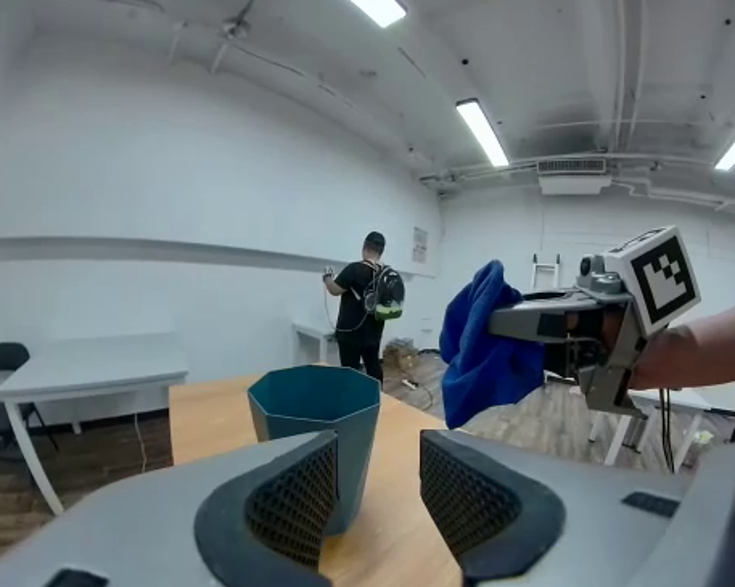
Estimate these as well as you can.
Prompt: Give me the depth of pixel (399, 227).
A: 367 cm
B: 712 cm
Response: A: 367 cm

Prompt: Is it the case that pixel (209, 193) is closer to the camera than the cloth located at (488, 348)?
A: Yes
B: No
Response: B: No

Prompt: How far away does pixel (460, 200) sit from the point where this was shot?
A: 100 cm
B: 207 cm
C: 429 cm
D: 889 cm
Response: C: 429 cm

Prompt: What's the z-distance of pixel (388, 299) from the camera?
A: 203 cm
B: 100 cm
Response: A: 203 cm

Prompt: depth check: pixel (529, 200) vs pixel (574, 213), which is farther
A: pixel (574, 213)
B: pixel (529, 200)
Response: B: pixel (529, 200)

